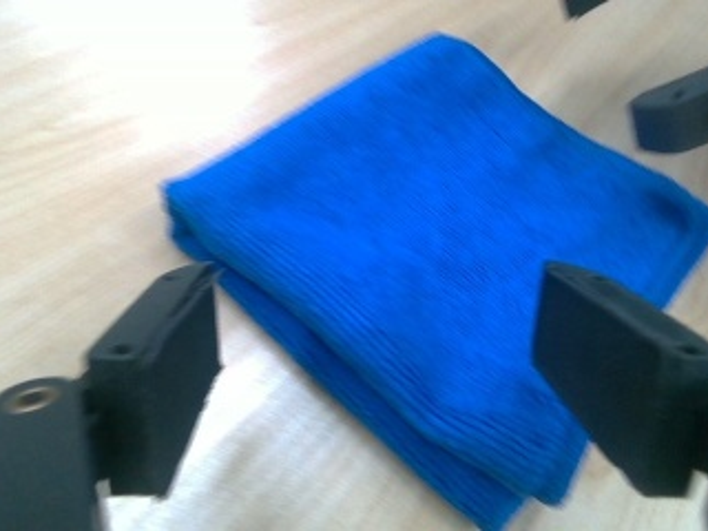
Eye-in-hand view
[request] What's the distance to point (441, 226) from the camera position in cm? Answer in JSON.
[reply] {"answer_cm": 17.4}
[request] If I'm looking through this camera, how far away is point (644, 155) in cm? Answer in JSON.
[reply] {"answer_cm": 22.9}
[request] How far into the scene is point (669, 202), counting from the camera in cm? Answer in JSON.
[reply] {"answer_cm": 19.2}
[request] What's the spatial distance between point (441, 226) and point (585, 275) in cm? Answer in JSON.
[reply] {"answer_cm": 8.1}
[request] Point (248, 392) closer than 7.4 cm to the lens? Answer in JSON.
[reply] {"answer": false}
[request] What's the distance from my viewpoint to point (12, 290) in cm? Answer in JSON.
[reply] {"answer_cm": 15.2}
